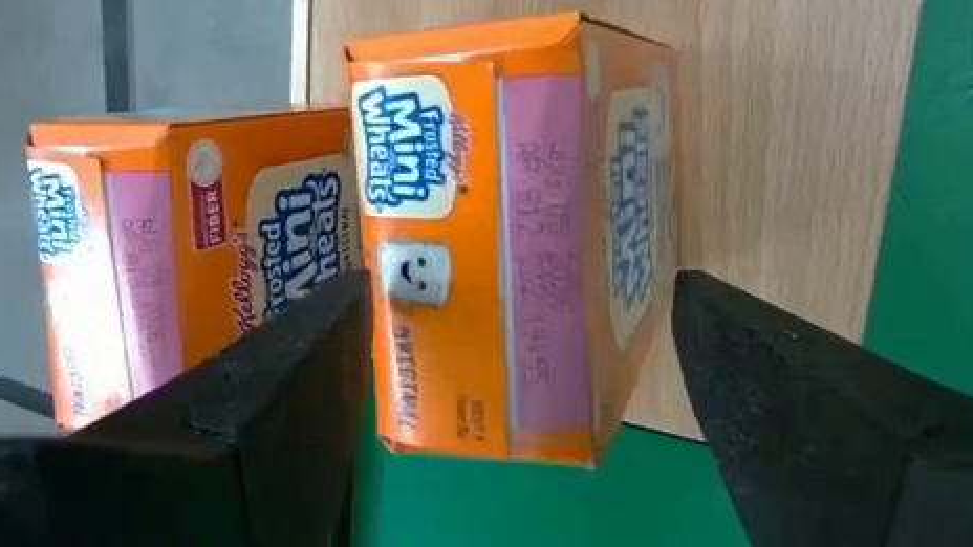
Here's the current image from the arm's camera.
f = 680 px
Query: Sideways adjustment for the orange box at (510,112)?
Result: Left by 0.3 cm.
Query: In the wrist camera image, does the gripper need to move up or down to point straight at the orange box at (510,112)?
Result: Up.
